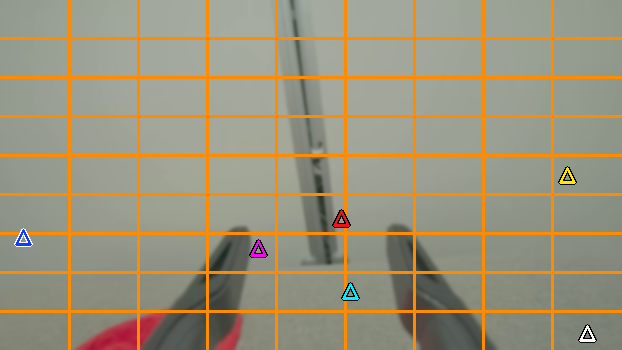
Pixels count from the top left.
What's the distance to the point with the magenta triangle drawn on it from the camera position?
Approximately 30.7 inches.
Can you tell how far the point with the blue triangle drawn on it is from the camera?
Approximately 32.5 inches.
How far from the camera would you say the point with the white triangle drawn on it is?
Approximately 11.2 inches.
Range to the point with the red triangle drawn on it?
Approximately 29.9 inches.
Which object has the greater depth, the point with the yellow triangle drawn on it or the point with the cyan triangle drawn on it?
The point with the yellow triangle drawn on it.
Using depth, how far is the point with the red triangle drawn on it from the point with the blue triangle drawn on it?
Approximately 31.1 inches.
